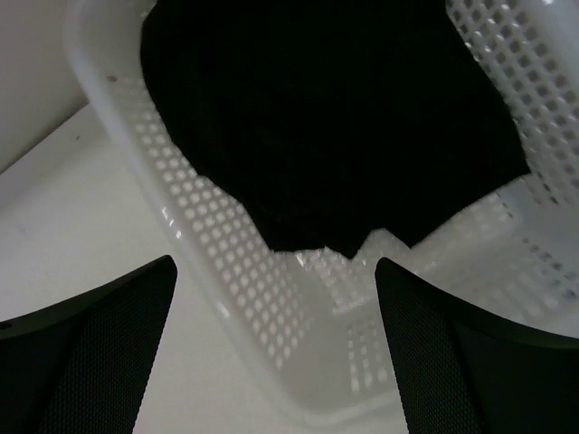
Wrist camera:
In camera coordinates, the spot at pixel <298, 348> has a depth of twenty-seven centimetres.
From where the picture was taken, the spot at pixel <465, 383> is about seven centimetres away.
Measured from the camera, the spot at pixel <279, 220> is twenty-nine centimetres away.
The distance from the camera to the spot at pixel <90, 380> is nine centimetres.
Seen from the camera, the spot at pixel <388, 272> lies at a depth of thirteen centimetres.
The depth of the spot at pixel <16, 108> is thirty centimetres.
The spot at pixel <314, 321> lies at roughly twenty-nine centimetres from the camera.
